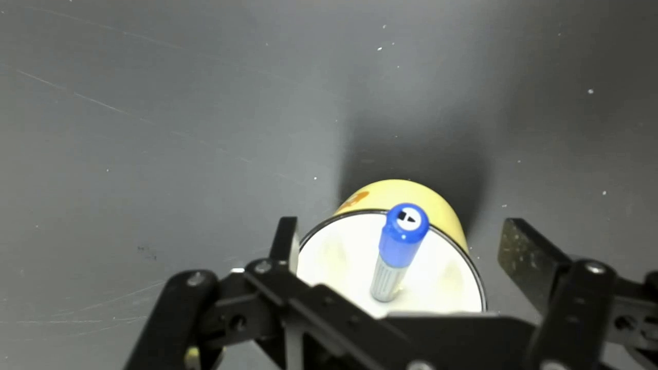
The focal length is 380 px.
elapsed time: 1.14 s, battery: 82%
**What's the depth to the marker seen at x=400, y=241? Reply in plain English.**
The distance between the lens and the marker seen at x=400, y=241 is 14.6 centimeters.

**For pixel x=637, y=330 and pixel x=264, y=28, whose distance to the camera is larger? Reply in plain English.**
Looking at pixel x=637, y=330 and pixel x=264, y=28, the one further back is pixel x=264, y=28.

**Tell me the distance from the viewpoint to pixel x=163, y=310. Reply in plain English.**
Pixel x=163, y=310 has a depth from the camera of 9.5 centimeters.

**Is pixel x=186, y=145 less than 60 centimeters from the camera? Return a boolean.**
true

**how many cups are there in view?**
just one

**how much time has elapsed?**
the elapsed time is 1.14 s.

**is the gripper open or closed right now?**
it's open

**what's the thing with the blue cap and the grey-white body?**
it looks like a marker pen.

